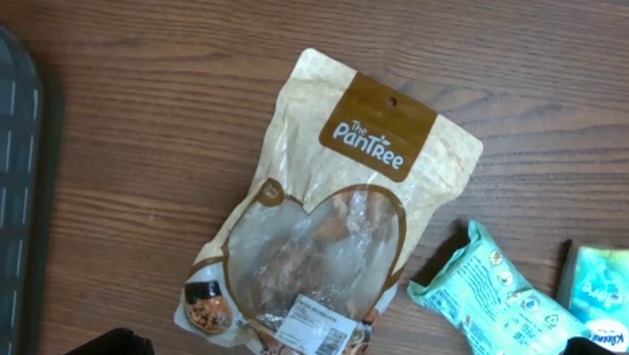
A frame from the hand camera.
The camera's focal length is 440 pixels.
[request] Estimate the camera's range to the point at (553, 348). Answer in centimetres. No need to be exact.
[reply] 29 cm
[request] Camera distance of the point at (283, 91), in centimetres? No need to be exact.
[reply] 33 cm
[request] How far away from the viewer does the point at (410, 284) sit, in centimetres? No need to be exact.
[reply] 31 cm
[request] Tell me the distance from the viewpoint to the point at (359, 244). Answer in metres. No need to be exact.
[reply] 0.31 m
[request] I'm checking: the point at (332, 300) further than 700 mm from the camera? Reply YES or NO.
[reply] NO
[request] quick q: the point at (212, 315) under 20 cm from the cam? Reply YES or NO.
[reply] NO
